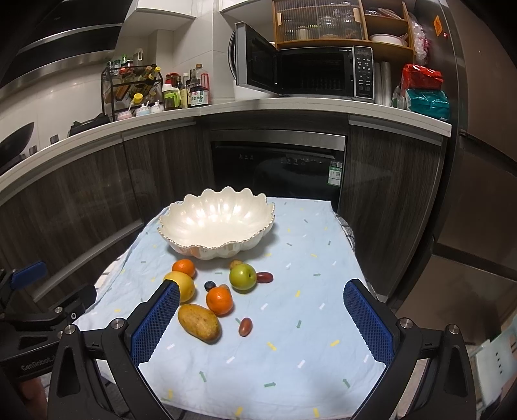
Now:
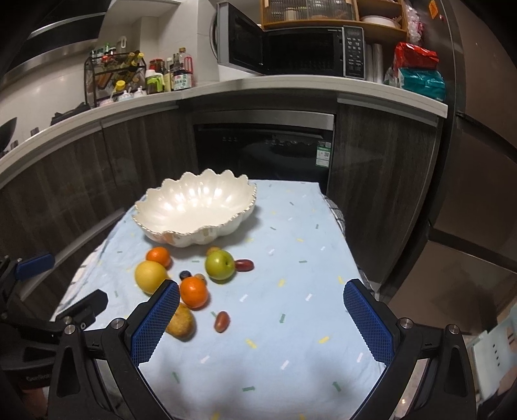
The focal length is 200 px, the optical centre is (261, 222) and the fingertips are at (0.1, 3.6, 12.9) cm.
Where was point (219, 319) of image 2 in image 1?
[243, 324]
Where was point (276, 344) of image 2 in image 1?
[293, 347]
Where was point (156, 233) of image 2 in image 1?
[183, 246]
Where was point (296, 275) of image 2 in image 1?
[310, 286]
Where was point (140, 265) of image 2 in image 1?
[168, 275]
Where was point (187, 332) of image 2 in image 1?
[215, 335]
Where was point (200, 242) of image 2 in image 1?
[224, 256]
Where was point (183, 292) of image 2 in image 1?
[210, 300]
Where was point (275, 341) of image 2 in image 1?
[292, 344]
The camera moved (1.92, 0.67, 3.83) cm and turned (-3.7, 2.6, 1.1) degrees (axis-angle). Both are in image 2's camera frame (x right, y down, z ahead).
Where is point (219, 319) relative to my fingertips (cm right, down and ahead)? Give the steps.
Same point in image 1: (243, 324)
Lens distortion: too large to triangulate
Depth ≈ 23.7 cm
Right of the camera ≈ -5.5 cm
Down from the camera ≈ 12.6 cm
Offset = (right, down, depth) − fingertips = (-5.5, 12.6, 23.7) − (0.1, 3.6, 12.9) = (-5.6, 9.0, 10.8) cm
If I closed now, would that point be between the fingertips? no
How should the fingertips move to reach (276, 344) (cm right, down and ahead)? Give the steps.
Same point in image 1: (293, 347)
Lens distortion: too large to triangulate
Depth ≈ 21.5 cm
Right of the camera ≈ 1.9 cm
Down from the camera ≈ 15.2 cm
Offset = (right, down, depth) − fingertips = (1.9, 15.2, 21.5) − (0.1, 3.6, 12.9) = (1.8, 11.6, 8.6) cm
If I closed now, would that point be between the fingertips? no
